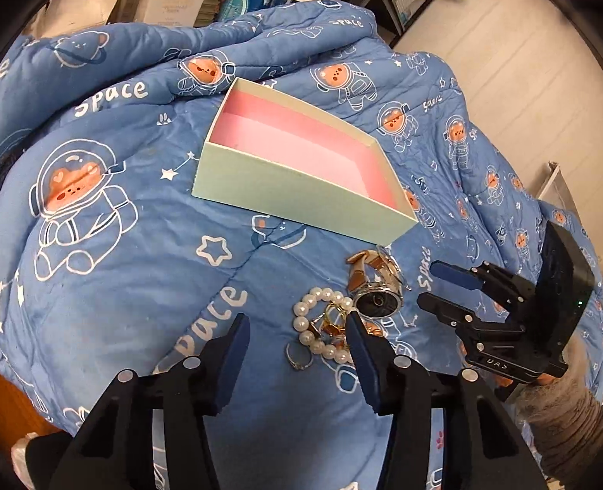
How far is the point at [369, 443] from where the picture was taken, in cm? The point at [369, 443] sits about 11.2 cm away.
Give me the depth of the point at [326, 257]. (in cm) Looks like 19.4 cm.
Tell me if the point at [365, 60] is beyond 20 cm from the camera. yes
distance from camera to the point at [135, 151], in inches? Its depth is about 5.7 in.
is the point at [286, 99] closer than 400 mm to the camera yes
